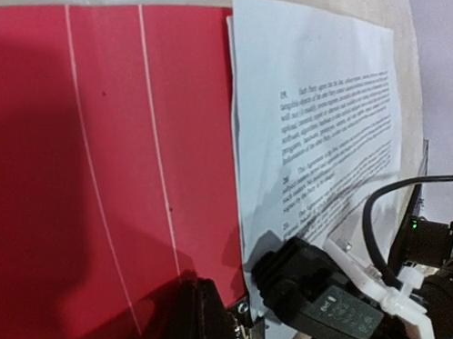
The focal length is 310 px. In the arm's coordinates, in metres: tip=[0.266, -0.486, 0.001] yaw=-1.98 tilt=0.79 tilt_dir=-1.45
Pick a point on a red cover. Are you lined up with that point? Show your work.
Red cover: pixel (72, 180)
Spot straight below the gripper: (194, 291)
Gap right in the image ≈ -0.037 m
Gap up in the image ≈ 0.044 m
Image right, in the arm's axes = (cos(yaw), sin(yaw)) = (cos(-1.98), sin(-1.98)) = (-0.398, -0.917)
Image up, in the arm's axes = (-sin(yaw), cos(yaw)) = (0.917, -0.398)
Move = gap right × image right + gap up × image up = -0.037 × (-0.398, -0.917) + 0.044 × (0.917, -0.398) = (0.055, 0.016) m
Target = tip + move = (0.266, -0.486) + (0.055, 0.016) = (0.321, -0.470) m
Distance to move = √(0.055² + 0.016²) = 0.057 m
Lined up (within 0.02 m)? 0.057 ≥ 0.02, so no
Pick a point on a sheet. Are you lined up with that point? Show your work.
Sheet: pixel (317, 109)
Spot straight below the gripper: (194, 291)
Gap right in the image ≈ 0.073 m
Gap up in the image ≈ 0.061 m
Image right, in the arm's axes = (cos(yaw), sin(yaw)) = (cos(-1.98), sin(-1.98)) = (-0.398, -0.917)
Image up, in the arm's axes = (-sin(yaw), cos(yaw)) = (0.917, -0.398)
Move = gap right × image right + gap up × image up = 0.073 × (-0.398, -0.917) + 0.061 × (0.917, -0.398) = (0.027, -0.091) m
Target = tip + move = (0.266, -0.486) + (0.027, -0.091) = (0.293, -0.577) m
Distance to move = √(0.027² + (-0.091)²) = 0.095 m
Lined up (within 0.02 m)? 0.095 ≥ 0.02, so no
